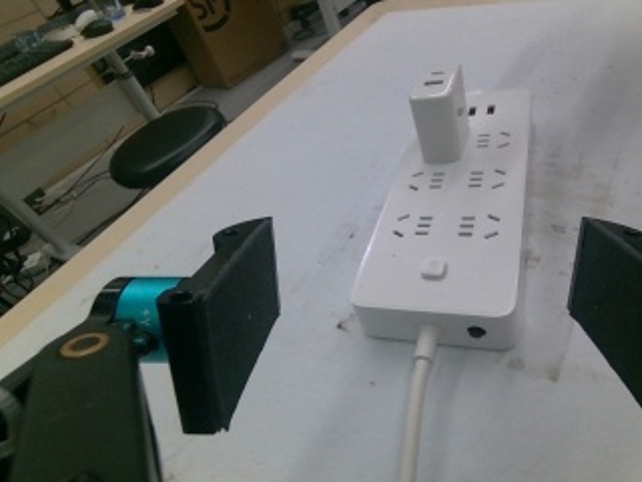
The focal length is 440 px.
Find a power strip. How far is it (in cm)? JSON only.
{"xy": [440, 278], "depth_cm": 22.6}
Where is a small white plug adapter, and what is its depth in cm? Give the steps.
Location: (436, 99)
Opposite edges: (433, 71), (448, 162)
Span in pixels = √((448 - 433)² + (162 - 71)²) = 92 px
Real span ≈ 5.9 cm
Distance = focal length · real span / span in pixels = 440 · 5.9 / 92 = 28.2 cm
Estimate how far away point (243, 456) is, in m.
0.22
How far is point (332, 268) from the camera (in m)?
0.29
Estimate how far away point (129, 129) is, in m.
1.75
